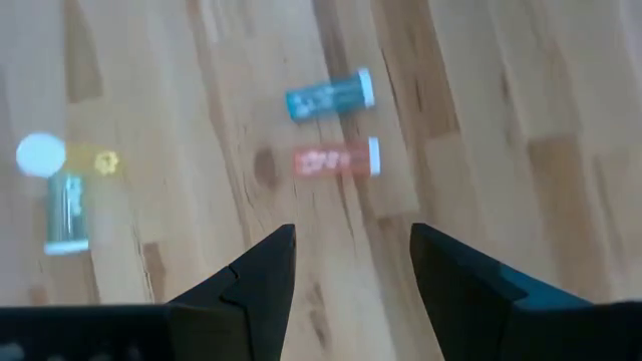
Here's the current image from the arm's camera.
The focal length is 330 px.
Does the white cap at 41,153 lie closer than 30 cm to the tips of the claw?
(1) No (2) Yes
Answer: 2
